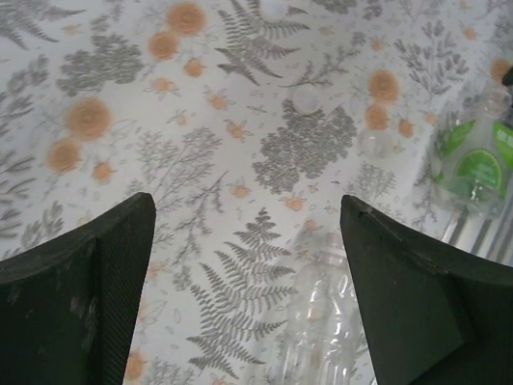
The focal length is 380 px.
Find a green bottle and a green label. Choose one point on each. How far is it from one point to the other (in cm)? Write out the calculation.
Green bottle: pixel (476, 153), depth ≈ 38.9 cm
Green label: pixel (507, 139), depth ≈ 39.7 cm
Difference in the image plane ≈ 4.1 cm
Depth difference = 39.7 - 38.9 = 0.8 cm
Total distance = √(difference in the image plane² + depth difference²) = √(4.1² + 0.8²) = 4.2 cm
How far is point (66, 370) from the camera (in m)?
0.079
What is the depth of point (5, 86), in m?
0.350
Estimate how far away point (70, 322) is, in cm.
7.9
